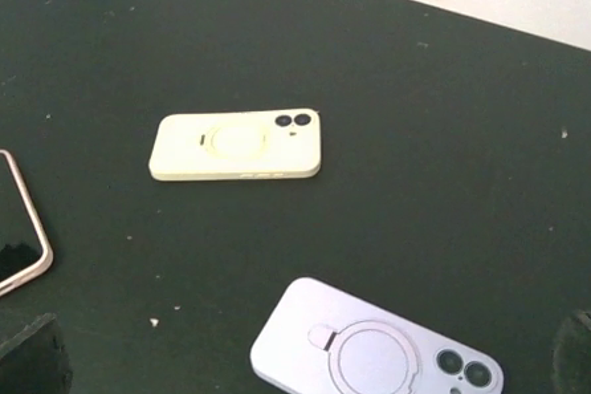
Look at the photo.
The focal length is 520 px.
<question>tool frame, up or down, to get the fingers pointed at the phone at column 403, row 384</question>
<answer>Down</answer>
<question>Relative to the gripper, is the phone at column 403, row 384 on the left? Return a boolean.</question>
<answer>False</answer>
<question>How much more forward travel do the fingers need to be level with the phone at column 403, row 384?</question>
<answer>15.6 cm</answer>
